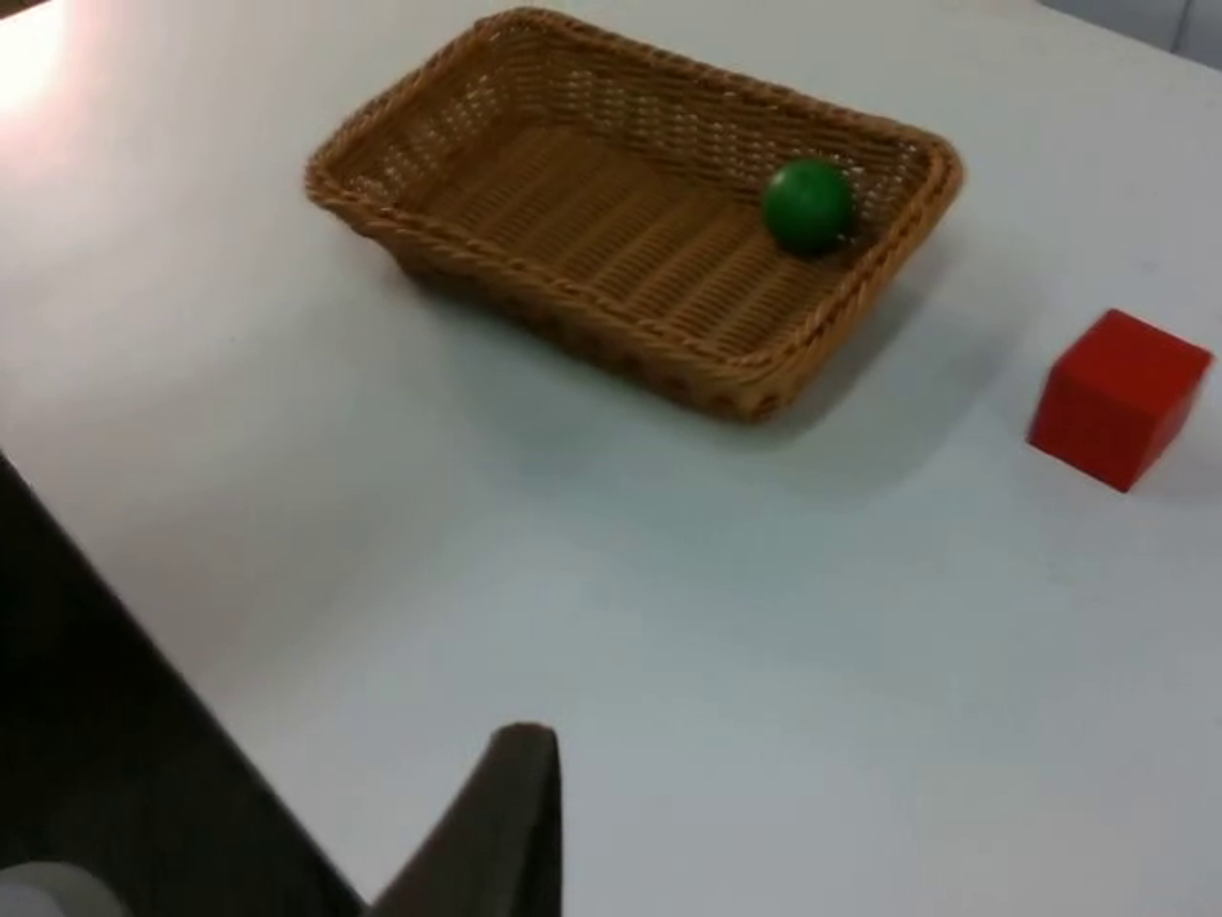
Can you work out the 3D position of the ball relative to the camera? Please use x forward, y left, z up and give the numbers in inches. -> (22.4, -3.8, 5.6)
